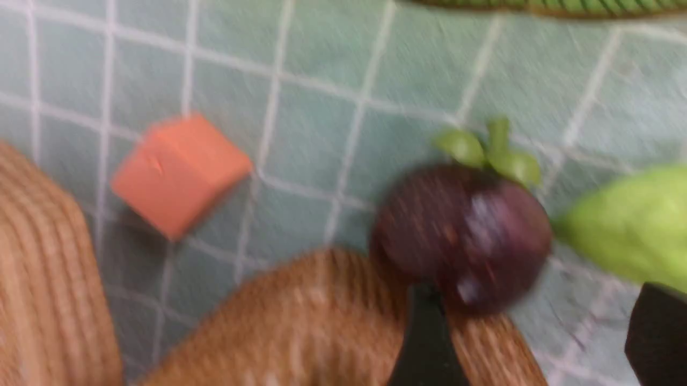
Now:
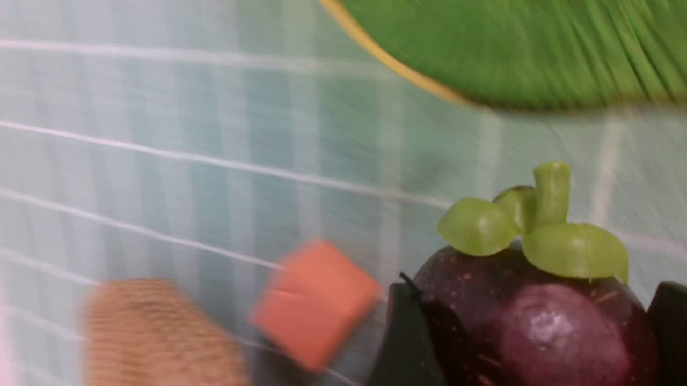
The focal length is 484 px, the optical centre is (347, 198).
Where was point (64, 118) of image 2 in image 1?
out of view
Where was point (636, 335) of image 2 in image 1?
on the gripper
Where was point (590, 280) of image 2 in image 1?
moved
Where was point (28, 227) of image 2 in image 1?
out of view
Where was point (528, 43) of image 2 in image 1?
out of view
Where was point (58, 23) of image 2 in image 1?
out of view
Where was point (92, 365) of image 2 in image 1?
out of view
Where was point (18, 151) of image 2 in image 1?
out of view
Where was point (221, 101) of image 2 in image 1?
out of view
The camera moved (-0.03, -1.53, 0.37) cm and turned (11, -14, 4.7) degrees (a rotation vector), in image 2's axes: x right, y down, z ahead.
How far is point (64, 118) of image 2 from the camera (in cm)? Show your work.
In image 1: out of view, so can't triangulate
Depth ≈ 31.8 cm
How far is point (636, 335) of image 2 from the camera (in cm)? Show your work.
In image 1: it moves with the camera, so can't triangulate
Depth ≈ 9.5 cm
